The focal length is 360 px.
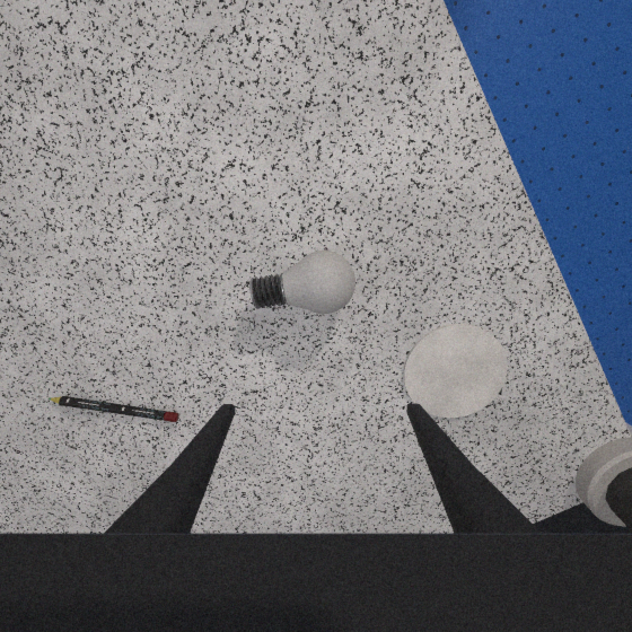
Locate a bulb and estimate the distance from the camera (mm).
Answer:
[308,284], 258 mm

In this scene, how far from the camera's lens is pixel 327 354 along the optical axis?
32.3cm

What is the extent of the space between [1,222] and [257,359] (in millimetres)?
240

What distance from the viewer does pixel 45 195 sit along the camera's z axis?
0.288 m

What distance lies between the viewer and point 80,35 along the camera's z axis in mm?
256

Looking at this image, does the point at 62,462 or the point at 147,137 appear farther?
the point at 62,462

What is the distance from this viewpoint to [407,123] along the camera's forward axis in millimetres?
269

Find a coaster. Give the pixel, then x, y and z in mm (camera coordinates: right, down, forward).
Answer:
(455,370), at (126, 49, 321)

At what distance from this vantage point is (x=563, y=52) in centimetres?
78.8

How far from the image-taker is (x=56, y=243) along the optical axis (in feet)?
0.980

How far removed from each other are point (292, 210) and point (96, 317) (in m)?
0.199

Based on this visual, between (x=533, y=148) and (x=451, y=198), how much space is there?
756mm

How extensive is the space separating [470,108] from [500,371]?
218 millimetres

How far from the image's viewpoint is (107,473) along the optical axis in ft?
1.198

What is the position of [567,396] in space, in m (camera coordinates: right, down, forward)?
(0.234, 0.075, 0.331)

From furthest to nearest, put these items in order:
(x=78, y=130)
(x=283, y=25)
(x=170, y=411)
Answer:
(x=170, y=411)
(x=78, y=130)
(x=283, y=25)

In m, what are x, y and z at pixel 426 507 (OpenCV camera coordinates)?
(0.114, 0.199, 0.370)

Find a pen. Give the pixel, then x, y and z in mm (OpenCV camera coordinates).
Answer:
(116,409), at (-187, 87, 334)

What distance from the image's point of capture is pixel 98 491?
14.64 inches

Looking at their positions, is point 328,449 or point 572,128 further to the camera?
point 572,128
